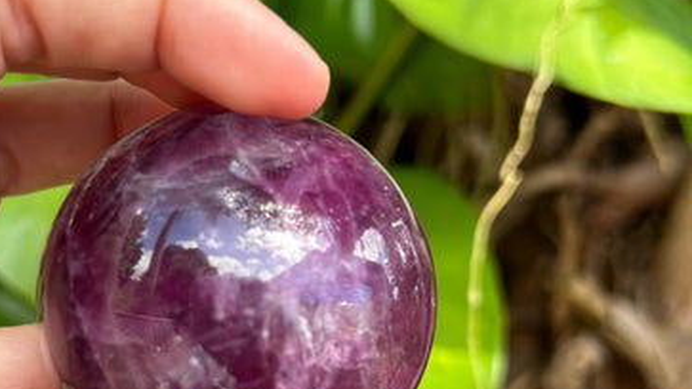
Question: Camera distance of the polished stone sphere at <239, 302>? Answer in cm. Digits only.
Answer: 22.2

